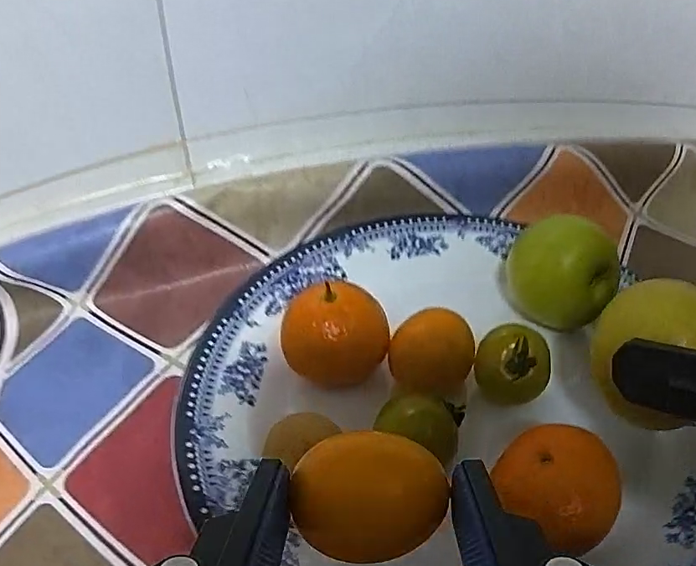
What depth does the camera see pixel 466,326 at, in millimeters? 185 mm
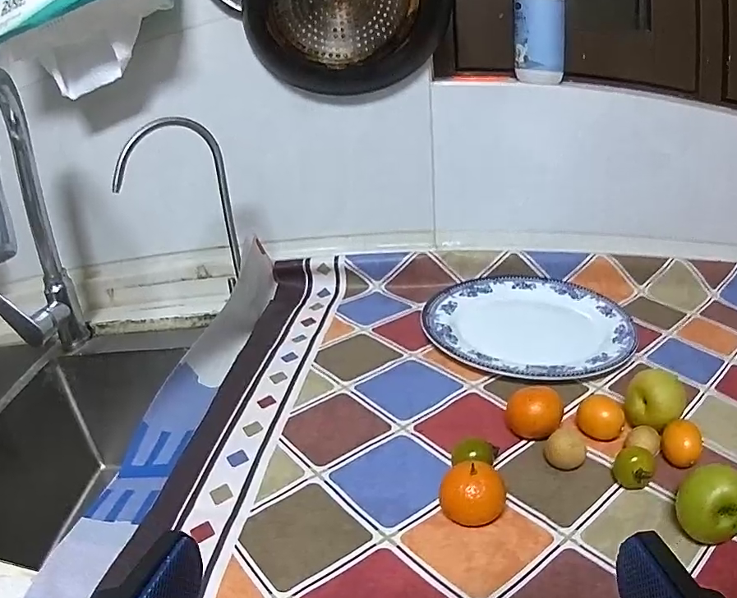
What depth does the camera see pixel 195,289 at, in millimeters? 656 mm
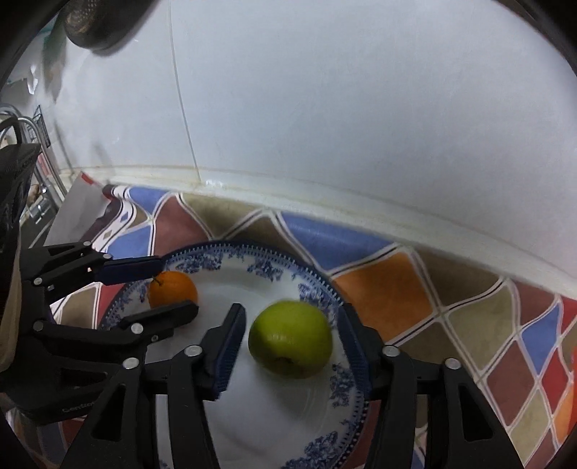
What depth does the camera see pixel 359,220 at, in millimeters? 168 mm
